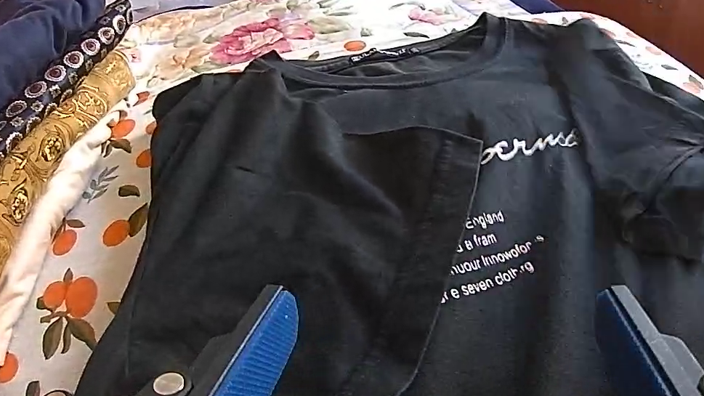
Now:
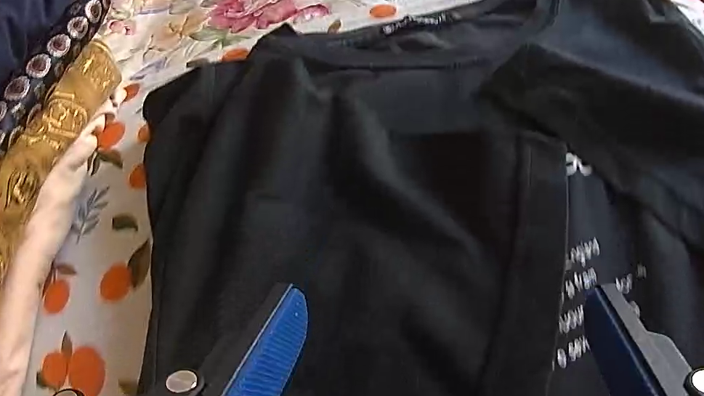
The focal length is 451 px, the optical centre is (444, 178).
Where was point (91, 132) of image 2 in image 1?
[107, 123]
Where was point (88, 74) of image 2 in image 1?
[110, 75]
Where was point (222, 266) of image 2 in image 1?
[203, 213]
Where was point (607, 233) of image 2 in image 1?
[509, 208]
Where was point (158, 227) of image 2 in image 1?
[155, 192]
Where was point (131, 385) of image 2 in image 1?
[116, 304]
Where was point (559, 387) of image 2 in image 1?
[449, 313]
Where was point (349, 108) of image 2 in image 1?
[315, 113]
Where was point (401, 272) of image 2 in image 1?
[337, 225]
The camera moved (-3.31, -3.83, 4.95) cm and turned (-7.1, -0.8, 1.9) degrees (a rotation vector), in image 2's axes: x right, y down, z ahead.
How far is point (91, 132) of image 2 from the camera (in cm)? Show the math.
Same point in image 1: (107, 123)
Lens distortion: too large to triangulate
Depth ≈ 21.5 cm
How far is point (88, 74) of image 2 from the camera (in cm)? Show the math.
Same point in image 1: (110, 75)
Lens distortion: too large to triangulate
Depth ≈ 20.6 cm
